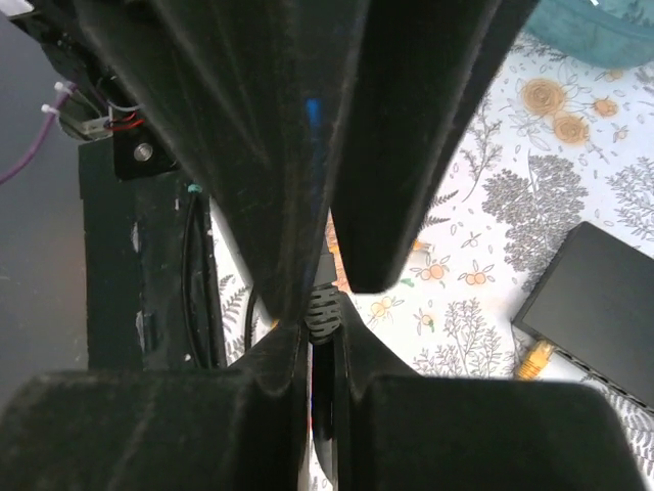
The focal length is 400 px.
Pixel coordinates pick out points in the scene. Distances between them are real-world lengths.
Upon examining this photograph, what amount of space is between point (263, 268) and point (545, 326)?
0.296 meters

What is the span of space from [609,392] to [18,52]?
708 mm

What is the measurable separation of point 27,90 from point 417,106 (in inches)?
21.90

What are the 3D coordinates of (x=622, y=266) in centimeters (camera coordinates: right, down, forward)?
(23.0, 1.3, 30.8)

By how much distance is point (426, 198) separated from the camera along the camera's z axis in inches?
3.49

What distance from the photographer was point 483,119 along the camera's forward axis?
0.379 metres

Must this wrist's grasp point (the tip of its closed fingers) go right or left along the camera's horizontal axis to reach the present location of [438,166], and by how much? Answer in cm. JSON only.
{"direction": "right", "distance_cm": 2.5}

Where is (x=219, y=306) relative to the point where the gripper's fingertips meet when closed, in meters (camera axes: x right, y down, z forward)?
(-0.098, 0.032, 0.219)

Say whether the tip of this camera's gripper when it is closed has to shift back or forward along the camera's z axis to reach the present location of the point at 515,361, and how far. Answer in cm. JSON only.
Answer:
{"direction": "forward", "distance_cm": 17.6}

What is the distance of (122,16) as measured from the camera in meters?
0.063

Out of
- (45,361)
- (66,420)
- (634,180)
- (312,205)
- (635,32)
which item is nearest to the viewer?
(66,420)

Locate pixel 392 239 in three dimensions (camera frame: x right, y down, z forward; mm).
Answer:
(15, -2, 92)

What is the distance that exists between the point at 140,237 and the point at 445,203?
29.5 centimetres

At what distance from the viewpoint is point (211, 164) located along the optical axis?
0.233ft

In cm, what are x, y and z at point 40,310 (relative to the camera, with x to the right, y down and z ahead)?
(-28.3, 5.9, 39.1)

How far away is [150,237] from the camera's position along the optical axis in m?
0.395

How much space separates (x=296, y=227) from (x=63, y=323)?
402 millimetres

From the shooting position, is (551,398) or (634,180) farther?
(634,180)

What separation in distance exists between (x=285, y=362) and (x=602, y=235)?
328 mm

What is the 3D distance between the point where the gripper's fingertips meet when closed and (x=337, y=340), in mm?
51

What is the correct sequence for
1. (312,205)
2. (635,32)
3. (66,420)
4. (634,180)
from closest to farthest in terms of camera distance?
(66,420) < (312,205) < (635,32) < (634,180)

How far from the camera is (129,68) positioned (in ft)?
0.208

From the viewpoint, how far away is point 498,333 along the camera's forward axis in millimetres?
331

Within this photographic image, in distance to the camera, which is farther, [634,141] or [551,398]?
[634,141]

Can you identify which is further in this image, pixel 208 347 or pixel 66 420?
pixel 208 347

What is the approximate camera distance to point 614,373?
0.292 meters

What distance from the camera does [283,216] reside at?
75 mm
